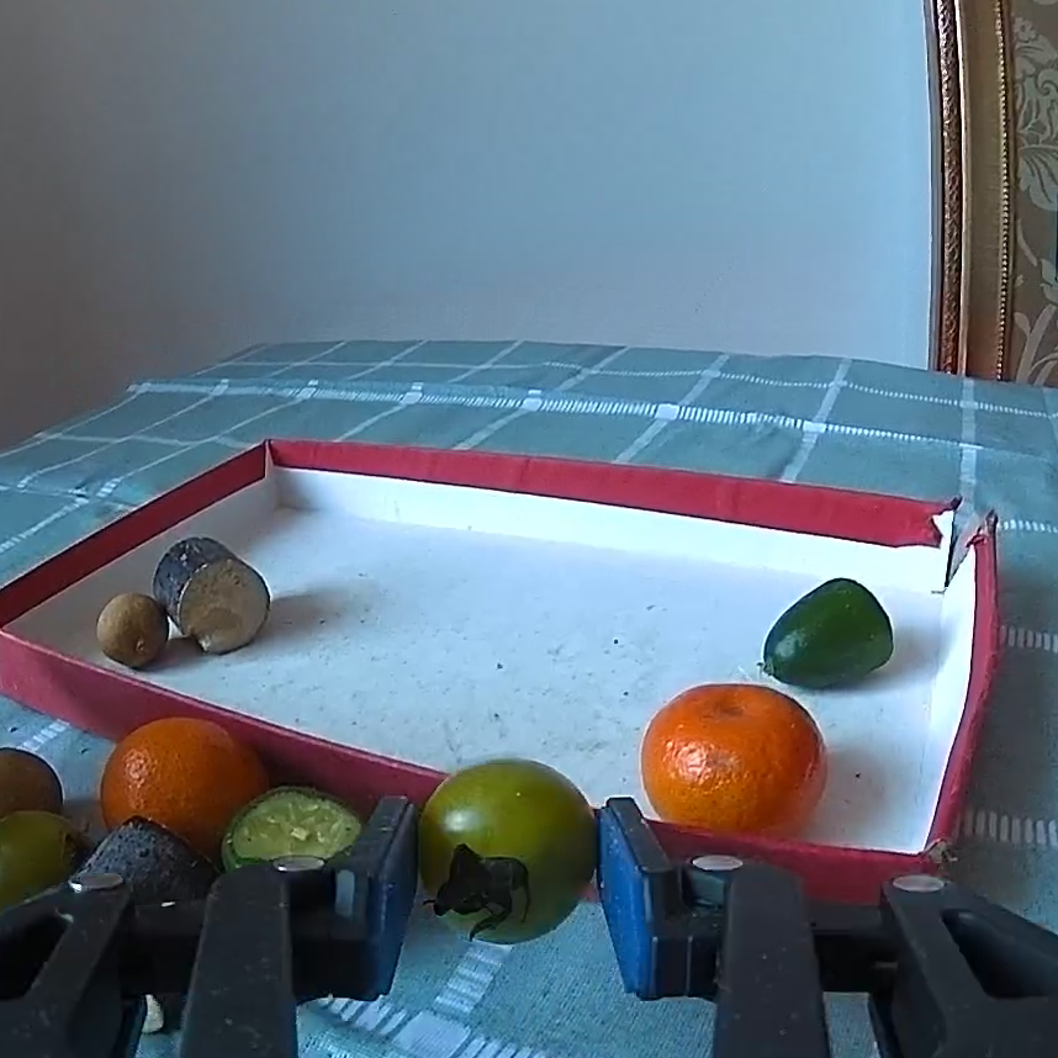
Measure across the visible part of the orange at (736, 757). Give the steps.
Physical size ≈ 4.4 cm
Edge pixels: (642, 751), (826, 764)
Size in pixels = √((826 - 642)² + (764 - 751)²) = 184 px
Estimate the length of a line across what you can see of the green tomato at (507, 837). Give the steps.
Physical size ≈ 2.8 cm
Edge pixels: (507, 760), (507, 942)
Size in pixels = 942 - 760 = 182 px
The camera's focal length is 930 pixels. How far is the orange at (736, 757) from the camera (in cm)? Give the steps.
Depth = focal length · physical size / size in pixels = 930 · 4.4 / 184 = 22.2 cm
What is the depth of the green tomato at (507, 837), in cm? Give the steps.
Depth = focal length · physical size / size in pixels = 930 · 2.8 / 182 = 14.3 cm
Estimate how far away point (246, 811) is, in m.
0.202
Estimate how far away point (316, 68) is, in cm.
85.0
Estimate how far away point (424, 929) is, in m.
0.204
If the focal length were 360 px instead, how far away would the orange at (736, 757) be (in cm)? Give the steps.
Depth = focal length · physical size / size in pixels = 360 · 4.4 / 184 = 8.6 cm
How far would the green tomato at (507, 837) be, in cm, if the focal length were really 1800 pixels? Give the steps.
Depth = focal length · physical size / size in pixels = 1800 · 2.8 / 182 = 27.7 cm
